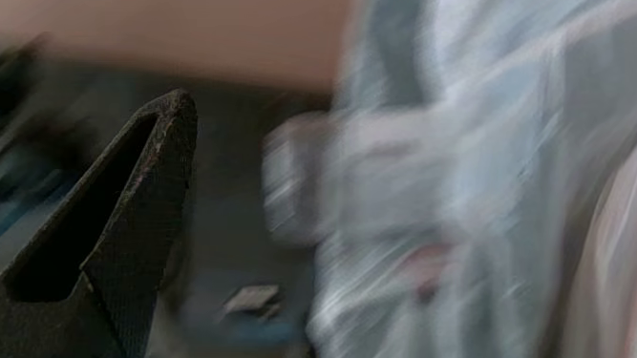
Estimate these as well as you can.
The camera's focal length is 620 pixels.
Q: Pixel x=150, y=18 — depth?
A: 0.859 meters
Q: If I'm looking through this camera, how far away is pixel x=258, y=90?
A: 0.906 meters
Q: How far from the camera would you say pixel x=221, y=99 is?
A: 0.925 meters
